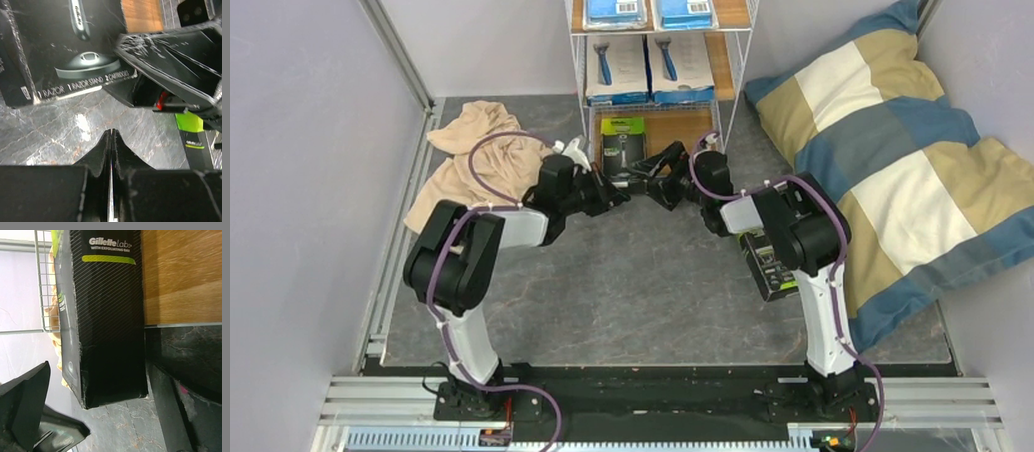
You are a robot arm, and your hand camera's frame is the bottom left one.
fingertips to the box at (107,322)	4.5 cm
